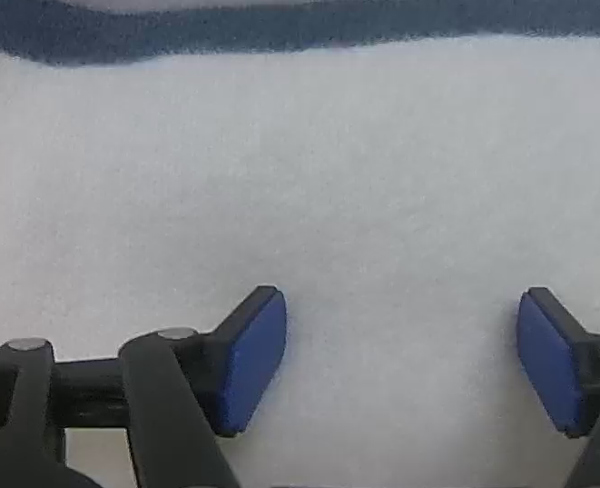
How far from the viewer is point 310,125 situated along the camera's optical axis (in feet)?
0.627

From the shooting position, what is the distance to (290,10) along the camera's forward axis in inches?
8.98

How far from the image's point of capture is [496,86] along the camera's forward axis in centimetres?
20.0

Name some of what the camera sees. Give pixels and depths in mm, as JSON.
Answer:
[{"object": "sweater", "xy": [369, 157], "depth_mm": 185}]

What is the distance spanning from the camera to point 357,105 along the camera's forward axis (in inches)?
7.70

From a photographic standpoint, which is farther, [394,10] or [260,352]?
[394,10]

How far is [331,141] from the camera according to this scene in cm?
18.8

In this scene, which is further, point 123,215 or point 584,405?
point 123,215

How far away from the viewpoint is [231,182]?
7.10 inches

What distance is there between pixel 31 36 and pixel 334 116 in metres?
0.110

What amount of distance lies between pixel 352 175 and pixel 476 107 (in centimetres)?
4.6

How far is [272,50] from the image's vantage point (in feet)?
0.700

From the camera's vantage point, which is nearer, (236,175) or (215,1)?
(236,175)

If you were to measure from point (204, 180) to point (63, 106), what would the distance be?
0.055 metres

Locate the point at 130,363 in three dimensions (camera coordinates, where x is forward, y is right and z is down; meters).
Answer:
(0.097, -0.025, 0.018)

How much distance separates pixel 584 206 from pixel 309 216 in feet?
0.245

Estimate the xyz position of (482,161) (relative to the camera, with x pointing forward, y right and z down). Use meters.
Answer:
(0.184, 0.051, -0.023)

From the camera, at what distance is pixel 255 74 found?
0.205 meters
